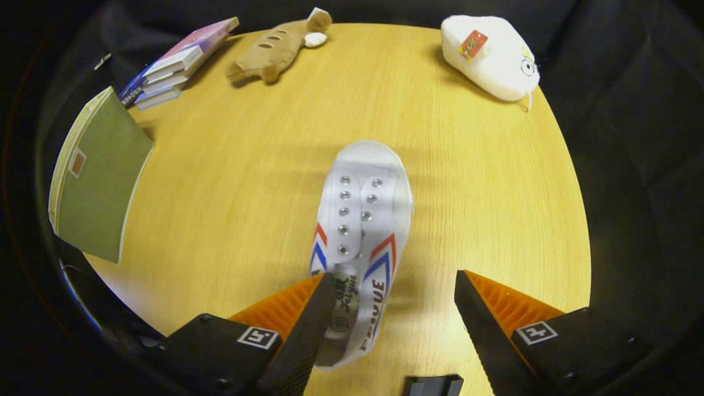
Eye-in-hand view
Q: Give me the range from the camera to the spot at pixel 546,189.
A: 23.5 cm
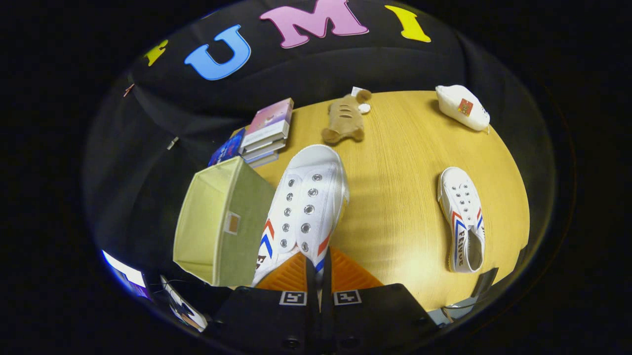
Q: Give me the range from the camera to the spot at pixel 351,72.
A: 50.4 cm
